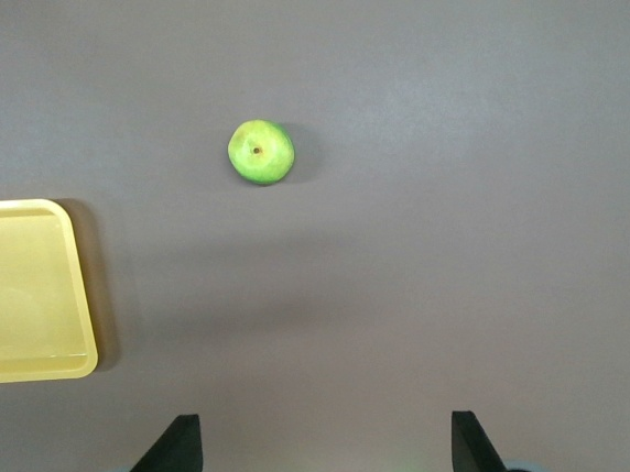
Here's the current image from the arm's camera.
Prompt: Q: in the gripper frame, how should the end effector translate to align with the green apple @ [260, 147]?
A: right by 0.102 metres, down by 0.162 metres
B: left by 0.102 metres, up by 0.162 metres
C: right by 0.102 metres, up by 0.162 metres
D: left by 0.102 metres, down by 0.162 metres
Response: B: left by 0.102 metres, up by 0.162 metres

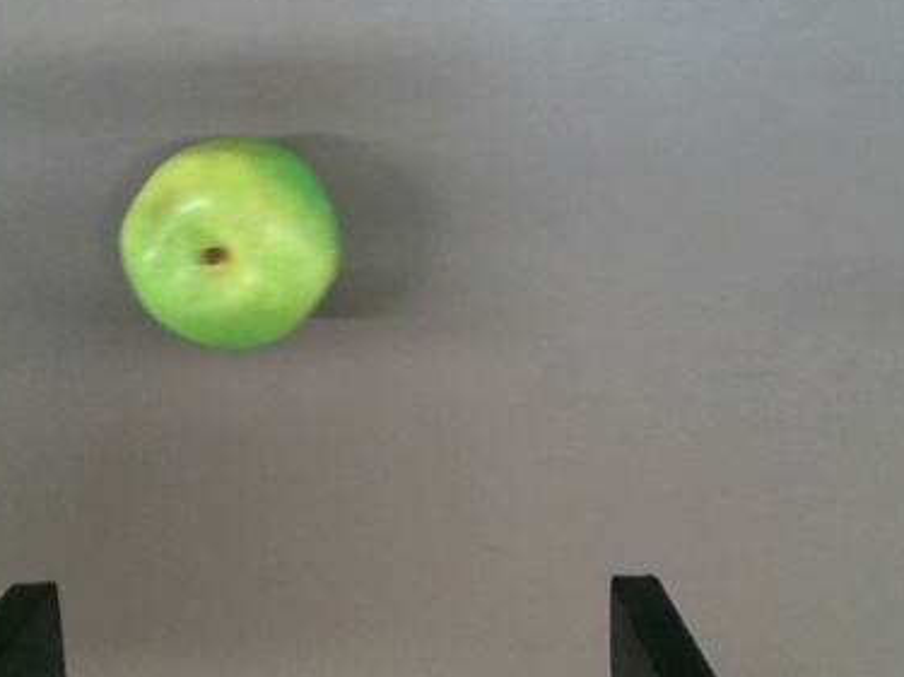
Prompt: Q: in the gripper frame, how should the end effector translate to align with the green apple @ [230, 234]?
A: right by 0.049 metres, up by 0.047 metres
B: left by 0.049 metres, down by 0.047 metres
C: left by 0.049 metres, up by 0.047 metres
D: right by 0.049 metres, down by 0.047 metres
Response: C: left by 0.049 metres, up by 0.047 metres

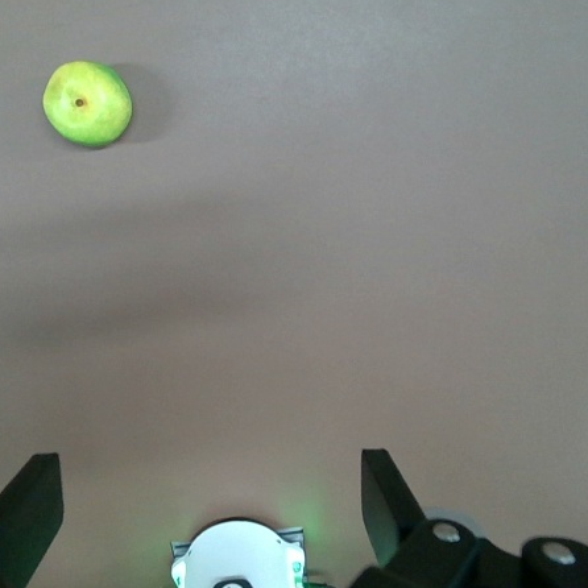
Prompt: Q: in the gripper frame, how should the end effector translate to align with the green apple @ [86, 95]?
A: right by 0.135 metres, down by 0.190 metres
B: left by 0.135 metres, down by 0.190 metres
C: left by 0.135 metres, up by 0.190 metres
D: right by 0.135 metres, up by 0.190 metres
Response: C: left by 0.135 metres, up by 0.190 metres

